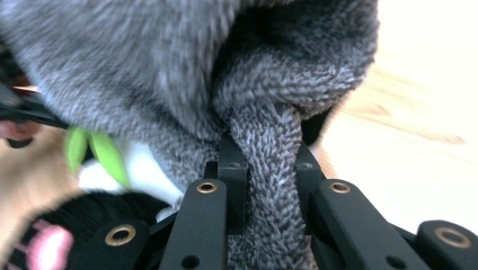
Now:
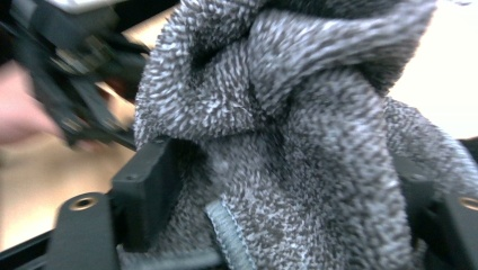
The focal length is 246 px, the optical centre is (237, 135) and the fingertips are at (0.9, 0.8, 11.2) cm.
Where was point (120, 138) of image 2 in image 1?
[26, 114]
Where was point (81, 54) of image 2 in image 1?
out of view
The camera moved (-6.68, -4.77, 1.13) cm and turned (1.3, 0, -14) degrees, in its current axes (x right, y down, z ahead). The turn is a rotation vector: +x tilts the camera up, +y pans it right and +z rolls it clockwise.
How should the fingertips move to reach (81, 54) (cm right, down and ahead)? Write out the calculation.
Match in image 1: out of view, so can't triangulate
Depth ≈ 17.9 cm
Right of the camera ≈ -11.5 cm
Down from the camera ≈ -6.0 cm
Offset = (right, down, depth) − fingertips = (-11.5, -6.0, 17.9) − (0.9, 0.8, 11.2) = (-12.4, -6.8, 6.7) cm
Between the fingers? no
